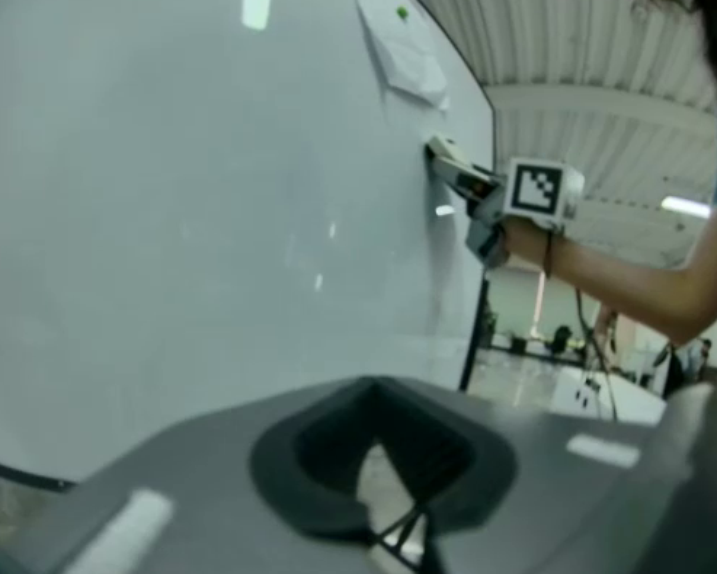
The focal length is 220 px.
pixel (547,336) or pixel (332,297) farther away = pixel (547,336)
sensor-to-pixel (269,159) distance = 16.7 cm
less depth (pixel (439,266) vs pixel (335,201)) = pixel (335,201)
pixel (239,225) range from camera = 16.2 cm
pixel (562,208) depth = 16.7 cm
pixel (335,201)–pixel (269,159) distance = 7.6 cm
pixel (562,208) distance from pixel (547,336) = 639.2 cm
